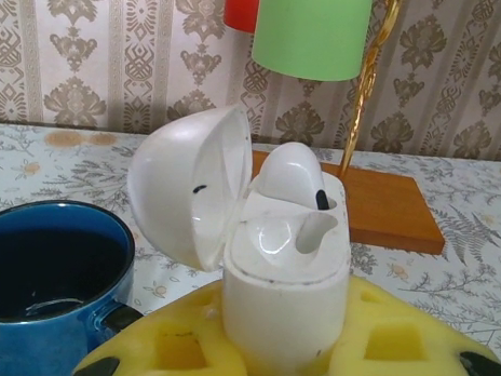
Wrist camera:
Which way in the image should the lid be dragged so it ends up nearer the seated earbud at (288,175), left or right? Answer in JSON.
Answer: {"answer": "right"}
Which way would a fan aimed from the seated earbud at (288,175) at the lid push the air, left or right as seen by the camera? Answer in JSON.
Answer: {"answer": "left"}
